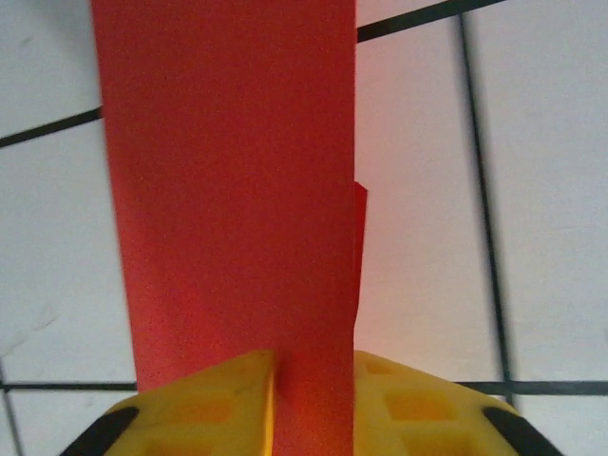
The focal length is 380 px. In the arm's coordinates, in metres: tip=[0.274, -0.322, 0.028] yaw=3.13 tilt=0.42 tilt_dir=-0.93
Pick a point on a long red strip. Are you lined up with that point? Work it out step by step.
Long red strip: at (229, 94)
Going straight down, the gripper lands at: (322, 339)
Offset right in the picture ≈ -0.028 m
Offset up in the picture ≈ 0.071 m
Picture right, in the arm's axes = (cos(yaw), sin(yaw)) = (cos(3.13), sin(3.13)) = (-1.000, 0.012)
Picture up, in the arm's axes = (-sin(yaw), cos(yaw)) = (-0.012, -1.000)
Move = offset right × picture right + offset up × picture up = -0.028 × (-1.000, 0.012) + 0.071 × (-0.012, -1.000) = (0.027, -0.071) m
Goal = tip + move = (0.274, -0.322) + (0.027, -0.071) = (0.301, -0.393) m
Distance to move = √(0.027² + (-0.071)²) = 0.076 m
Lined up (within 0.02 m)? 0.076 ≥ 0.02, so no
